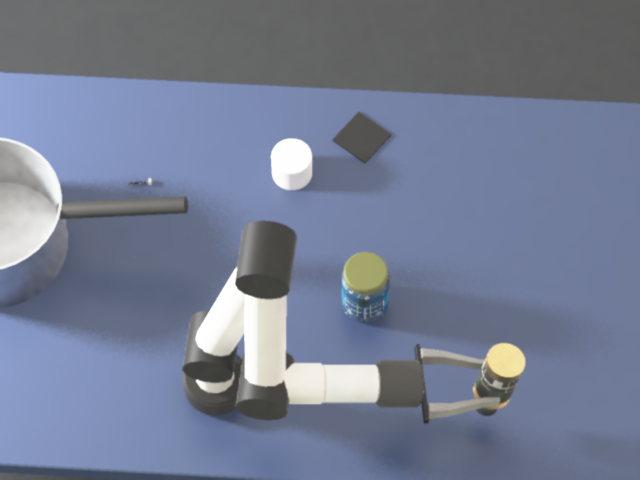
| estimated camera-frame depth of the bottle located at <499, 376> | 10 ft. |
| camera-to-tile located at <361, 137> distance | 11 ft. |
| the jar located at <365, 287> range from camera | 10 ft. |
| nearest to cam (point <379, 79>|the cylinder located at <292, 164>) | The cylinder located at <292, 164>. |
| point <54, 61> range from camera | 14 ft. |
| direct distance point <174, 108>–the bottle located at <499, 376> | 2 ft. |
